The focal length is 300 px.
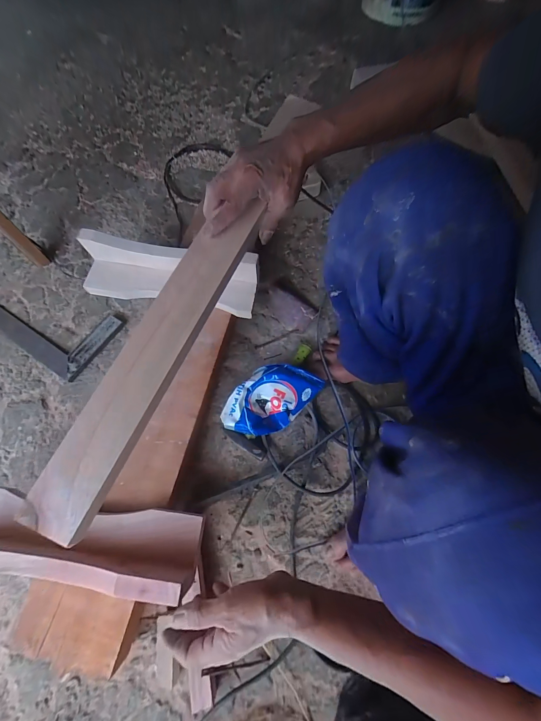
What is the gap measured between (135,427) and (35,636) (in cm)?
36.5

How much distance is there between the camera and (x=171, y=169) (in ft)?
2.673

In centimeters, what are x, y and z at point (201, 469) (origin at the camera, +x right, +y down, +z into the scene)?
(-12.4, 19.4, 54.3)

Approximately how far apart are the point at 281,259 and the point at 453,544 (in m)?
0.669

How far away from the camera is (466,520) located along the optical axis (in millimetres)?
137

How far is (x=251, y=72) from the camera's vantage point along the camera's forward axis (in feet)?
3.223

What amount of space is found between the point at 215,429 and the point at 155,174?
2.317ft

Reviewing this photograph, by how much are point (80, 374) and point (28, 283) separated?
0.270 metres

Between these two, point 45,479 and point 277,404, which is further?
point 277,404

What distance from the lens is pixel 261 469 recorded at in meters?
0.546

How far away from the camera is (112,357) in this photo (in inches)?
24.52

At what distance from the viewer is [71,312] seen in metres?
0.653

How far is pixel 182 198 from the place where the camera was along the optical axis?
2.546ft

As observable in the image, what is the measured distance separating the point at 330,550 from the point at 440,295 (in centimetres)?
43.2

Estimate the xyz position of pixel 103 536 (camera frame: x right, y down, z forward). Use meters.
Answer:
(-0.234, 0.247, 0.425)

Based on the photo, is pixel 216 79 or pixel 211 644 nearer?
pixel 211 644

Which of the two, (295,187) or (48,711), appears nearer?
(295,187)

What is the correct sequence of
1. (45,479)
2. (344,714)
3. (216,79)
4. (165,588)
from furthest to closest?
(216,79) > (344,714) > (165,588) > (45,479)

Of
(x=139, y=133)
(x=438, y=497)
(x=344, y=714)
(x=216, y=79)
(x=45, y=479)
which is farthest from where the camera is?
(x=216, y=79)

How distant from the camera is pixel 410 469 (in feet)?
0.555

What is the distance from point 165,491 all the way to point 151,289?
0.362 m

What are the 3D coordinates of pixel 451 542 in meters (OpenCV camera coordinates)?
(0.082, 0.082, 0.137)

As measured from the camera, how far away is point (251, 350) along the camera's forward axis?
0.630 m
